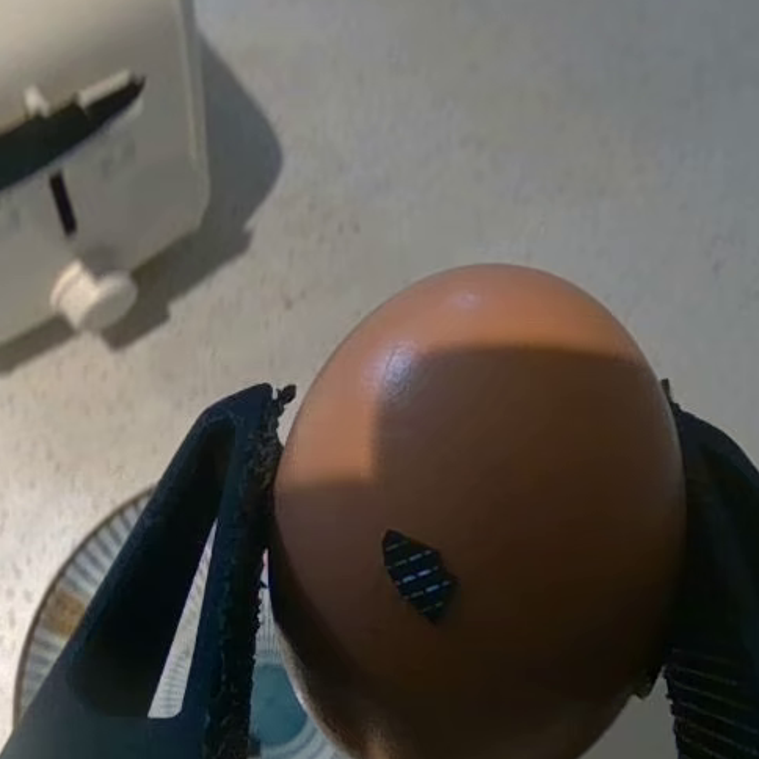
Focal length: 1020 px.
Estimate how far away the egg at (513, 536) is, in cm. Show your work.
True size ≈ 4.0 cm
Edge pixels: (273, 527), (682, 543)
Apparent size = √((682 - 273)² + (543 - 527)²) = 409 px
Distance from the camera = focal length · true size / apparent size = 1020 · 4.0 / 409 = 10.0 cm
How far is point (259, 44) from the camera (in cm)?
45.7
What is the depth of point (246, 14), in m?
0.460
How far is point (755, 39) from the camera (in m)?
0.498
